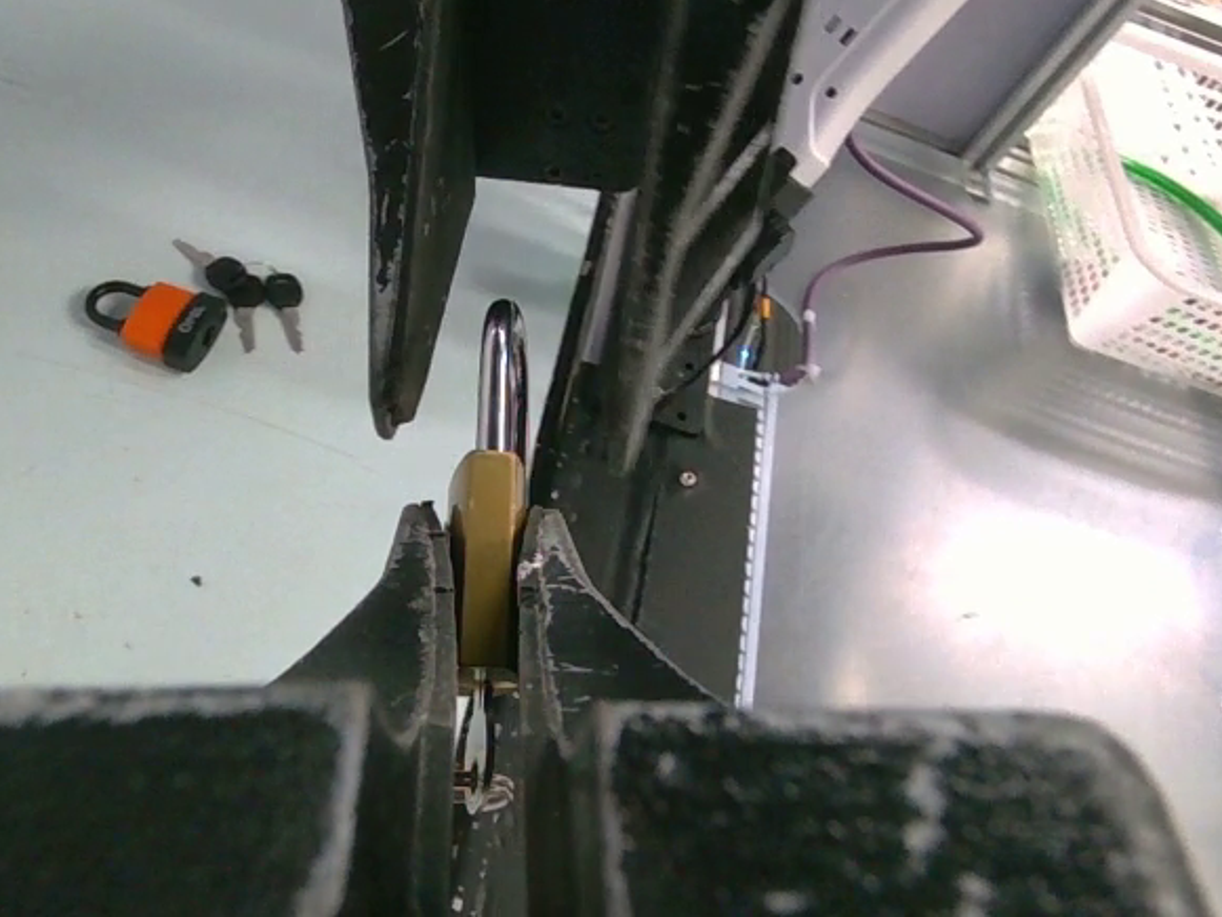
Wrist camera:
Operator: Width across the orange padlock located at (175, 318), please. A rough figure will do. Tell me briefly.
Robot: Probably around 0.04 metres.
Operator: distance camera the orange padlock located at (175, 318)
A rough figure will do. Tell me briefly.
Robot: 0.49 metres, roughly.
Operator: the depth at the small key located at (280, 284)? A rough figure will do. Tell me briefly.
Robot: Looks like 0.54 metres.
